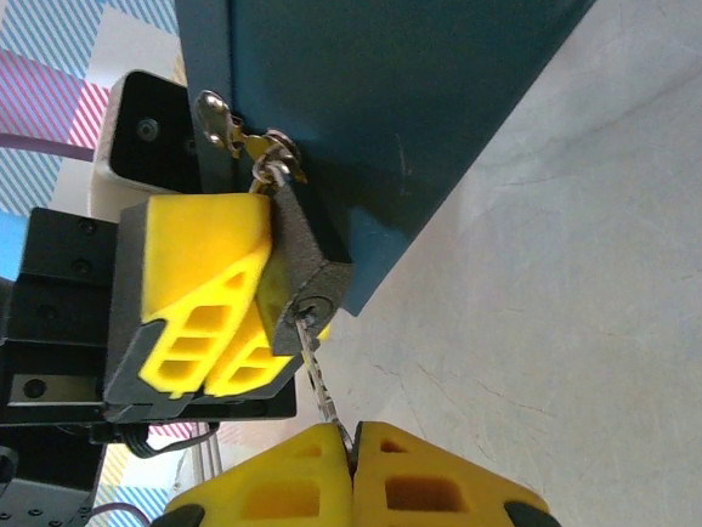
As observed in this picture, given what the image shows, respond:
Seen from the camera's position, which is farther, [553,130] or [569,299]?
[553,130]

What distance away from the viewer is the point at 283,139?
4.65 inches

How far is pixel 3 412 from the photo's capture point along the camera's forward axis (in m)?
0.137

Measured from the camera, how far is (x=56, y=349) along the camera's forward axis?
14.8 cm

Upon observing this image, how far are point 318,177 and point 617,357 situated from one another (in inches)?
4.30

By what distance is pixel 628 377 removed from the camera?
145mm

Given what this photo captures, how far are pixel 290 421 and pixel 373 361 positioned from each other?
0.406ft

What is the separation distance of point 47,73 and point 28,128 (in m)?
0.066

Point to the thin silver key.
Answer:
(318, 384)

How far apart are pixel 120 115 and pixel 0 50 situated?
1.607ft

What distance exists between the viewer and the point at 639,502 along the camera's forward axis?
0.434ft

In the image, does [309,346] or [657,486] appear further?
[657,486]

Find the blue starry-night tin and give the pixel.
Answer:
(397, 89)

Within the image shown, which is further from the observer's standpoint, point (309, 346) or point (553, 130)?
point (553, 130)

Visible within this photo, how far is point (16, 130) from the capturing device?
53.7 cm

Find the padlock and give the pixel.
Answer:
[309,268]

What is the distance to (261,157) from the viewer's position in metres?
0.125

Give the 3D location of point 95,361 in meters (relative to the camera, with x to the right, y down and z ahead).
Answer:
(-0.084, 0.032, 0.154)

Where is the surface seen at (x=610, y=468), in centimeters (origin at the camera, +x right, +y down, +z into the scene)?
(7.8, 6.1, 14.2)

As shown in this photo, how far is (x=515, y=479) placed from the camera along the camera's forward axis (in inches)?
6.72
